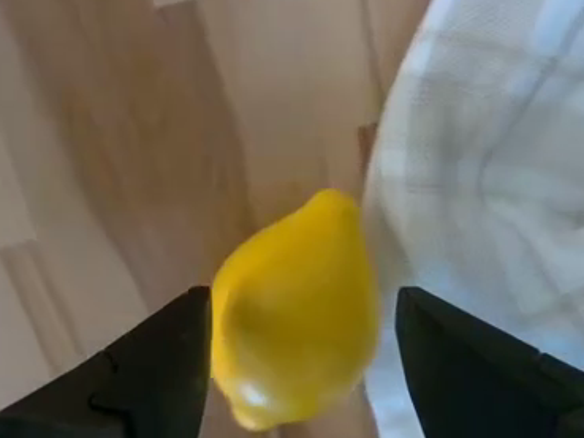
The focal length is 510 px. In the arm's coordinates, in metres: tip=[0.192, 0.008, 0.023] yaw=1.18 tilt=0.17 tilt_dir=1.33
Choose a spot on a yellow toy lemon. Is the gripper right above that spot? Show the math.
Yellow toy lemon: at (296, 315)
Where the gripper would land: (305, 294)
Gap right in the picture ≈ -0.003 m
Gap up in the picture ≈ -0.004 m
Picture right, in the arm's axes = (cos(yaw), sin(yaw)) = (cos(1.18), sin(1.18)) = (0.381, 0.925)
Picture up, in the arm's axes = (-sin(yaw), cos(yaw)) = (-0.925, 0.381)
Move = gap right * picture right + gap up * picture up = -0.003 * (0.381, 0.925) + (-0.004) * (-0.925, 0.381) = (0.003, -0.004) m
Target = tip + move = (0.192, 0.008) + (0.003, -0.004) = (0.195, 0.004) m
Distance to move = sqrt(0.003^2 + (-0.004)^2) = 0.005 m
Lined up (within 0.02 m)? 0.005 < 0.02, so yes
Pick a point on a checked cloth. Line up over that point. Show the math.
Checked cloth: at (581, 173)
Where the gripper would land: (305, 294)
Gap right in the picture ≈ 0.078 m
Gap up in the picture ≈ 0.023 m
Picture right, in the arm's axes = (cos(yaw), sin(yaw)) = (cos(1.18), sin(1.18)) = (0.381, 0.925)
Picture up, in the arm's axes = (-sin(yaw), cos(yaw)) = (-0.925, 0.381)
Move = gap right * picture right + gap up * picture up = 0.078 * (0.381, 0.925) + 0.023 * (-0.925, 0.381) = (0.008, 0.081) m
Target = tip + move = (0.192, 0.008) + (0.008, 0.081) = (0.200, 0.089) m
Distance to move = sqrt(0.008^2 + 0.081^2) = 0.081 m
Lined up before the move (within 0.02 m)? 0.081 >= 0.02, so no
